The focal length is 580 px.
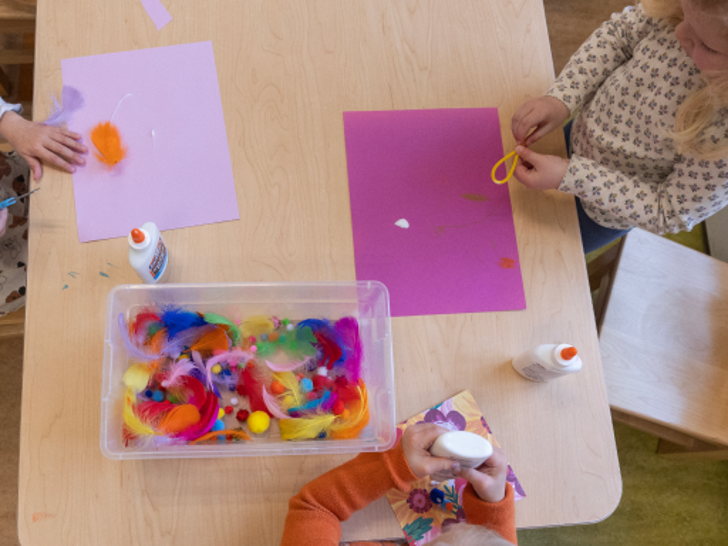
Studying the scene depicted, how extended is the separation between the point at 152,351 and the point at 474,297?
0.51m

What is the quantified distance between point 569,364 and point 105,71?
2.91 ft

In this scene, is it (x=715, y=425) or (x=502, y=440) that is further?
(x=715, y=425)

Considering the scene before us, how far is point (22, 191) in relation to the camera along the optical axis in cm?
114

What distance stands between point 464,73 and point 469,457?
27.0 inches

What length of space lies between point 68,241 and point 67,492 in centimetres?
37

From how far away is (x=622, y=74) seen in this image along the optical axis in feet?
3.36

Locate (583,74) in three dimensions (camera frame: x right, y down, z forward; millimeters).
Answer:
(394, -357, 1061)

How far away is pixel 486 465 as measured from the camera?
0.82 m

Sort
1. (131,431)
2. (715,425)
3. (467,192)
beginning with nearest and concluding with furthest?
1. (131,431)
2. (467,192)
3. (715,425)

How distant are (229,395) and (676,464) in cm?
139

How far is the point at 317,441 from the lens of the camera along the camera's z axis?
2.70 feet

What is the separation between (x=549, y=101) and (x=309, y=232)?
1.56 ft

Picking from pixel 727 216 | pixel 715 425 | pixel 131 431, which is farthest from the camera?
pixel 727 216

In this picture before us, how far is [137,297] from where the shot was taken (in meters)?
0.87

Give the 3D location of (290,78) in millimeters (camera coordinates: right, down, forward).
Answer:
(-130, -343, 1022)

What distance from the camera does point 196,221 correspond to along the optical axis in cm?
93

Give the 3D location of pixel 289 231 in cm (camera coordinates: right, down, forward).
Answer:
(-12, -7, 95)

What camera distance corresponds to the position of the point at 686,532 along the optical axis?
1.62m

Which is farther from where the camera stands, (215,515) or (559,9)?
(559,9)

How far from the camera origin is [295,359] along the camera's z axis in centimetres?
87

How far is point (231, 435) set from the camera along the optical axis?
820 mm

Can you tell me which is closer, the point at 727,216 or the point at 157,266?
the point at 157,266
